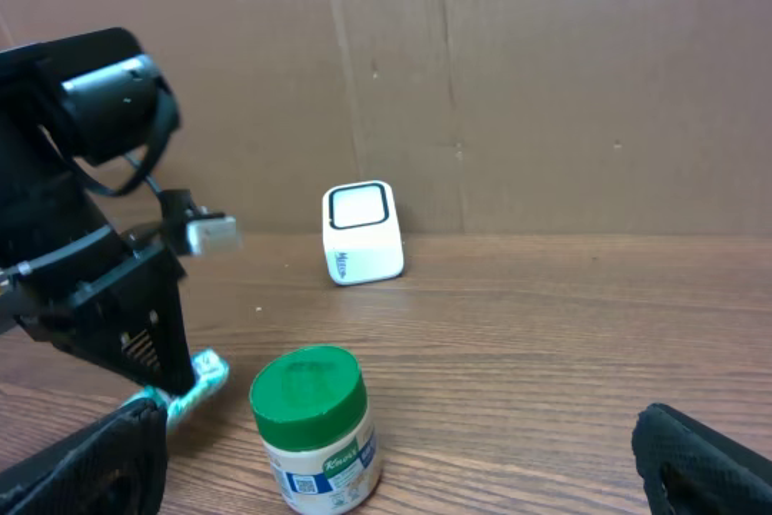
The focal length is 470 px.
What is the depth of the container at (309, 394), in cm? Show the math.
Actual size ≈ 5.9 cm
Opposite edges: (266, 445), (371, 417)
Size in the image = √((371 - 266)² + (445 - 417)²) = 109 px
Distance = focal length · actual size / size in the image = 470 · 5.9 / 109 = 25.4 cm
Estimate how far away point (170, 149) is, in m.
0.767
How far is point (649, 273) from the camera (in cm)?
49.2
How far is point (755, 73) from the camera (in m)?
0.472
